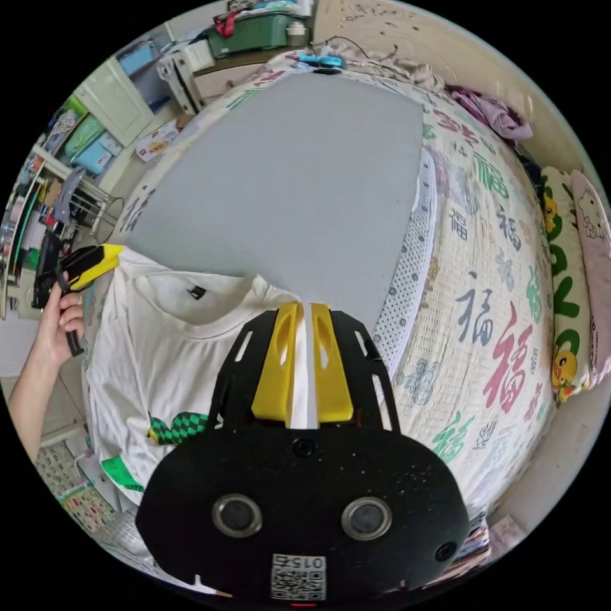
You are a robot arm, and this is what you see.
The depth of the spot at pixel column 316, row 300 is 29.7 cm.
